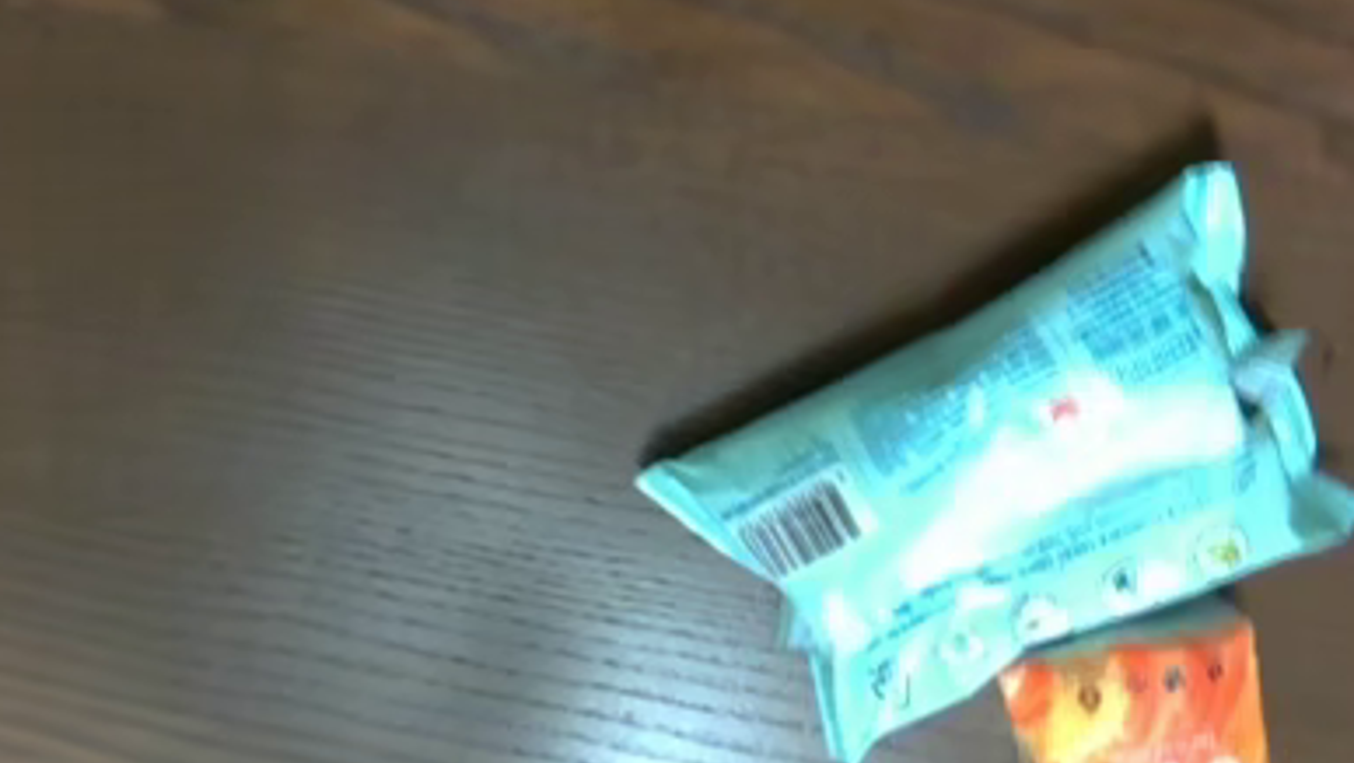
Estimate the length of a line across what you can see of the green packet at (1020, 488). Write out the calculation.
Actual size: about 12.0 cm
Edge pixels: (784, 619), (1299, 336)
Size in pixels = sqrt((1299 - 784)^2 + (619 - 336)^2) = 588 px
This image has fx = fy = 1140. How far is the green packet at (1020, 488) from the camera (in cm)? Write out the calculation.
Depth = focal length * actual size / size in pixels = 1140 * 12.0 / 588 = 23.3 cm
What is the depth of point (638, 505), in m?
0.261
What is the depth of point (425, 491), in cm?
26.2
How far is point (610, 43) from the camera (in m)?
0.233
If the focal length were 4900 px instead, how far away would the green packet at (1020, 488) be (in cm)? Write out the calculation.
Depth = focal length * actual size / size in pixels = 4900 * 12.0 / 588 = 100.0 cm
